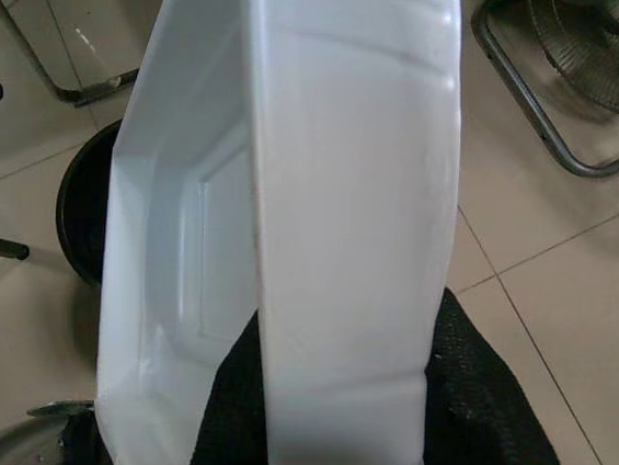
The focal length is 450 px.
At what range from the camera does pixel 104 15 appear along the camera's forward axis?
945 millimetres

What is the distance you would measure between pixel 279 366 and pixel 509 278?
33.90 inches

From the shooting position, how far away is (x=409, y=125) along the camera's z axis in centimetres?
6.1

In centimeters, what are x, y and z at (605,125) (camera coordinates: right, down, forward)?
(59.9, -21.7, 87.1)

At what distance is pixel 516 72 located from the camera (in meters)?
0.869

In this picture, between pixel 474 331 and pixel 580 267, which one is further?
pixel 580 267

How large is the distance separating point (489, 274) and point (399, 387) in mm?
833

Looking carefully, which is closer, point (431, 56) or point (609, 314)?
point (431, 56)

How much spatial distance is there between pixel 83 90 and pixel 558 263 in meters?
1.004

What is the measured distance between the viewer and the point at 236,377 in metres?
0.065

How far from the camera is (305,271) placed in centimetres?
5.7

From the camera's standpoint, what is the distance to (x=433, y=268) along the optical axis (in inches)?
2.41

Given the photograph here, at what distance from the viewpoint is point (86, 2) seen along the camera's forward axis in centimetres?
95.4

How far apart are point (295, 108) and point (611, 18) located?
0.907 metres

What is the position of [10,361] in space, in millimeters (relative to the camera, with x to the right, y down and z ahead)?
(-564, 243, 832)

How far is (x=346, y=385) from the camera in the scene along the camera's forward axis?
0.191 feet

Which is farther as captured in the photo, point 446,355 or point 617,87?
point 617,87

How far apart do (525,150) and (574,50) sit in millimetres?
227

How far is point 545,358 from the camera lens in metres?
0.801

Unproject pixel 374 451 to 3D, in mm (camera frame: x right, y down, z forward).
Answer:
(9, 30, 60)

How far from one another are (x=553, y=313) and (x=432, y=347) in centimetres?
88.2
